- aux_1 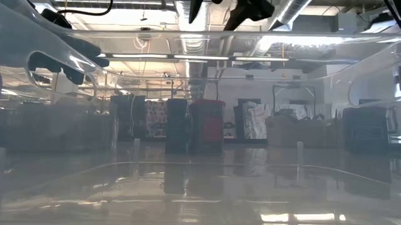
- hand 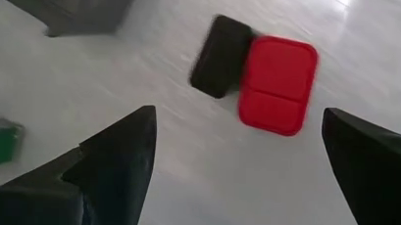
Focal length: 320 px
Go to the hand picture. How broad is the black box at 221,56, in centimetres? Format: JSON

{"result_cm": 3.3}

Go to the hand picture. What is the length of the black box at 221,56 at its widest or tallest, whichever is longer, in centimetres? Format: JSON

{"result_cm": 5.7}

